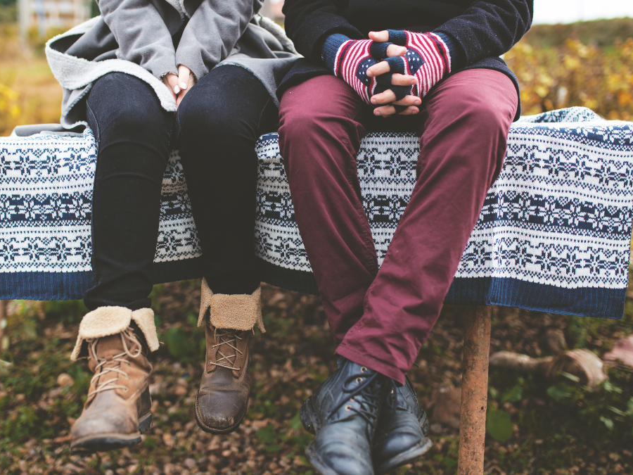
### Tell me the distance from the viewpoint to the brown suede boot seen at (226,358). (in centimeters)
roughly 100.4 centimeters

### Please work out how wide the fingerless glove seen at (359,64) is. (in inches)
roughly 3.5 inches

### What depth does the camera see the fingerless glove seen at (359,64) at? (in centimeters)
roughly 96.1 centimeters

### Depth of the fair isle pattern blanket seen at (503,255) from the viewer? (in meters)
roughly 1.008 meters

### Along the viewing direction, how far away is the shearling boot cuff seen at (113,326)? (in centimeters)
roughly 85.6 centimeters

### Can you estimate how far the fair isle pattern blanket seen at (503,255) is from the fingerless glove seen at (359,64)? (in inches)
roughly 17.0 inches

